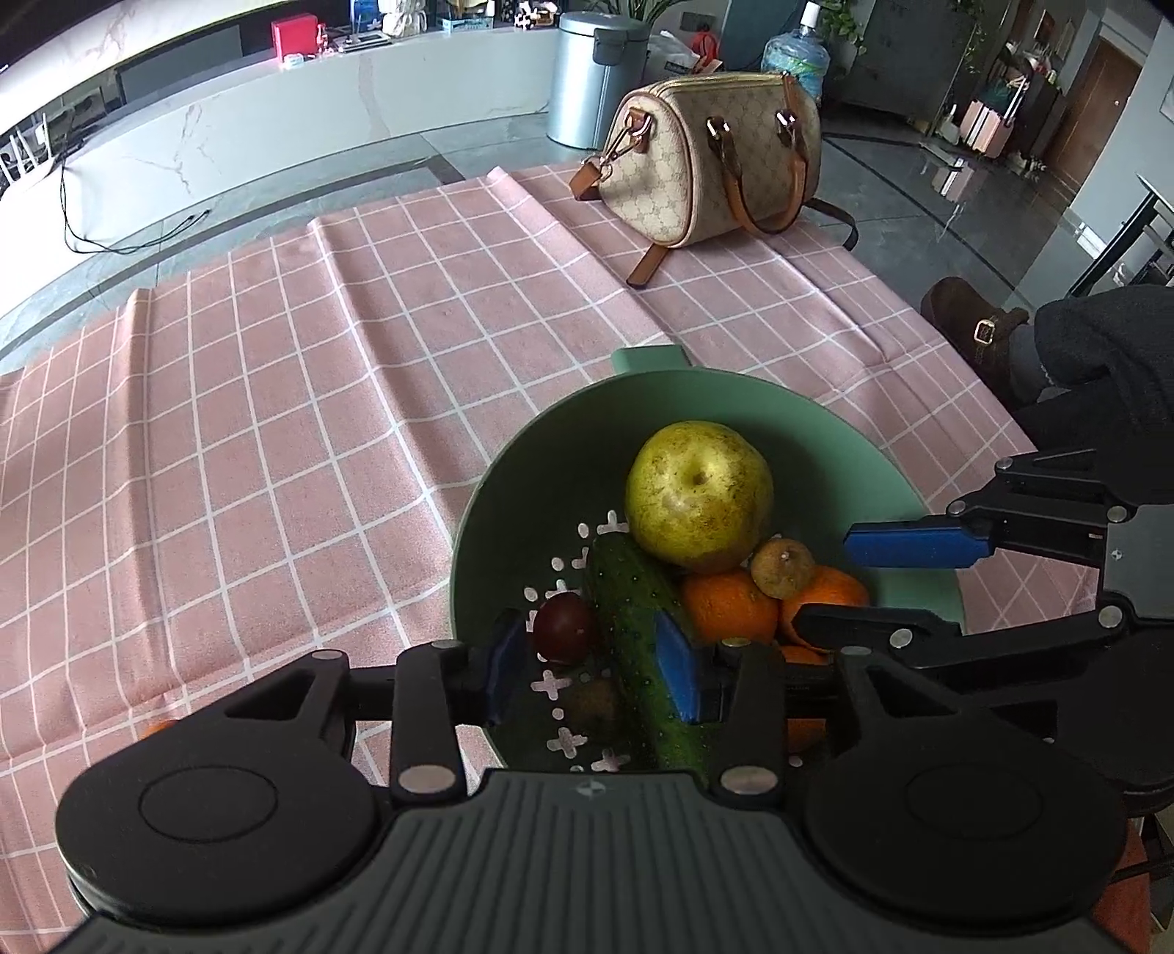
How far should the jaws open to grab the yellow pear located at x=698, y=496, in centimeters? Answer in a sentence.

The span of the yellow pear located at x=698, y=496 from edge to edge is 5.9 centimeters.

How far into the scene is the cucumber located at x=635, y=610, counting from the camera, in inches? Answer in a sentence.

The z-distance from the camera to the cucumber located at x=635, y=610 is 8.0 inches.

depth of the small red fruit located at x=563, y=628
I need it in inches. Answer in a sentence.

In this image, the depth of the small red fruit located at x=563, y=628 is roughly 8.5 inches.

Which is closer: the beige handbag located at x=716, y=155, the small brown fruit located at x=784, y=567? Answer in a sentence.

From the camera's viewpoint, the closer of the beige handbag located at x=716, y=155 and the small brown fruit located at x=784, y=567 is the small brown fruit.

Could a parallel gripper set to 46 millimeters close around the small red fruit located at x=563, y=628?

yes

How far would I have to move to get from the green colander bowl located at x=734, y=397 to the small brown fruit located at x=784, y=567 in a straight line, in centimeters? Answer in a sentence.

In the real scene, the green colander bowl located at x=734, y=397 and the small brown fruit located at x=784, y=567 are separated by 7.5 centimeters, point to point.

